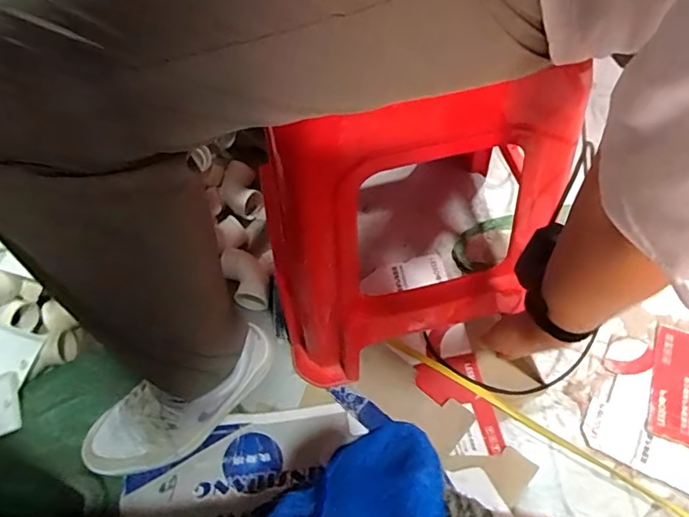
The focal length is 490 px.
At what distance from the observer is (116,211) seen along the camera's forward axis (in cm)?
33.0

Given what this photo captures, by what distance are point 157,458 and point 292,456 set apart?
170mm

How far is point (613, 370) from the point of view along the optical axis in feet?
2.340

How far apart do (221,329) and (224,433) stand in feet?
0.731

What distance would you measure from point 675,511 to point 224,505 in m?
0.562

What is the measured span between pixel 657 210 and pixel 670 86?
6.1 cm

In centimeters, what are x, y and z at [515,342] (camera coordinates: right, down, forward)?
(18.3, 9.0, 52.4)

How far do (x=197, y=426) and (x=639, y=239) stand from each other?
54.7 cm

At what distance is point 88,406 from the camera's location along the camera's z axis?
68.2 centimetres

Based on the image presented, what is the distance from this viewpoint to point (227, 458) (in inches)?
25.36

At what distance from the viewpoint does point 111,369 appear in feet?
2.383

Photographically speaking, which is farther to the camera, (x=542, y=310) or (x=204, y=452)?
(x=204, y=452)

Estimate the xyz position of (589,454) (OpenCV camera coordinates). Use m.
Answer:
(0.329, 0.264, 0.655)

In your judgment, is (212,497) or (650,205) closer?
(650,205)

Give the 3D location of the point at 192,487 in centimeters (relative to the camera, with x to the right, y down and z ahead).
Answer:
(-19.0, 28.6, 61.5)

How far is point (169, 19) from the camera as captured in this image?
0.248 metres

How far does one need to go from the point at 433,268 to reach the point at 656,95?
0.628m

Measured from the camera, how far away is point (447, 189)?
3.033ft

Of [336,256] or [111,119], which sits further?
[336,256]

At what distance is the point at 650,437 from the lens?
2.156ft

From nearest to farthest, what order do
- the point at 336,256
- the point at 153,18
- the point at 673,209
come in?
the point at 673,209
the point at 153,18
the point at 336,256

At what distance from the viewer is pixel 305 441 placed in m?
0.673

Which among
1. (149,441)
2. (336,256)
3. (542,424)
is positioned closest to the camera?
(336,256)
